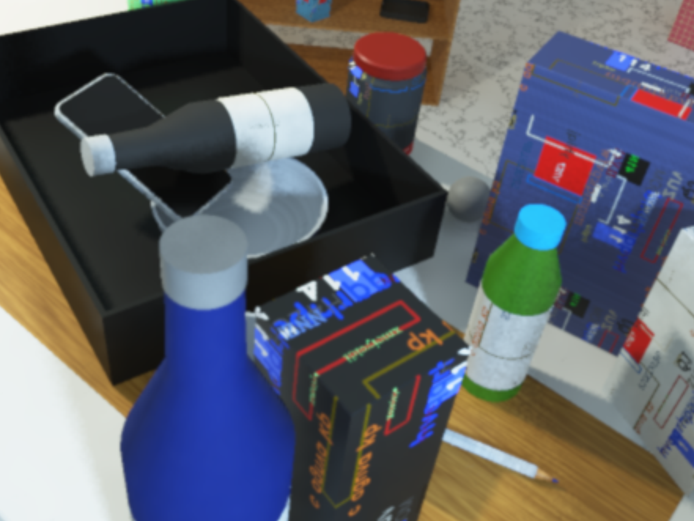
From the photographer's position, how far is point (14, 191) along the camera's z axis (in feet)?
2.307

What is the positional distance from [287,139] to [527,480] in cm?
33.7

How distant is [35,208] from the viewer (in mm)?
638

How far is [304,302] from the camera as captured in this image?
0.398 m

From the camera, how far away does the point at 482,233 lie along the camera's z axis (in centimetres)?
67.2

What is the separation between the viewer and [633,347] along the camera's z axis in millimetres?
595

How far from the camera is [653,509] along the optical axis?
57.0 cm

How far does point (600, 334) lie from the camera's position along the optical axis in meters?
0.664

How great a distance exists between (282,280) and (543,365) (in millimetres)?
218

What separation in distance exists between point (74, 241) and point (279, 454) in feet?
1.378

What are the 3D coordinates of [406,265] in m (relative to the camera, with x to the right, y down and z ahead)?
(0.052, 0.004, 0.717)

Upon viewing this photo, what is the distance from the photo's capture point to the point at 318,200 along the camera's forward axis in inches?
28.26

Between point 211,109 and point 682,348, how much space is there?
0.399 meters

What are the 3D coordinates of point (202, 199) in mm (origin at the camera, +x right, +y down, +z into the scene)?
(-124, -52, 693)
